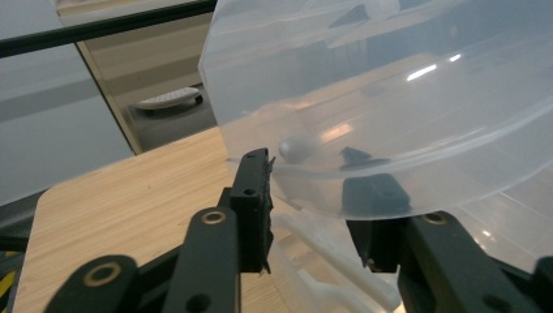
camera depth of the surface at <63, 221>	34.9 cm
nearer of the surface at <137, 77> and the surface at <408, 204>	The surface at <408, 204>
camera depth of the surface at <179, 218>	33.4 cm
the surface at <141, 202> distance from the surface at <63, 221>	9.6 cm
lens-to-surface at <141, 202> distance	36.1 cm
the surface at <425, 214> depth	7.4 cm
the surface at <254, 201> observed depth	7.7 cm
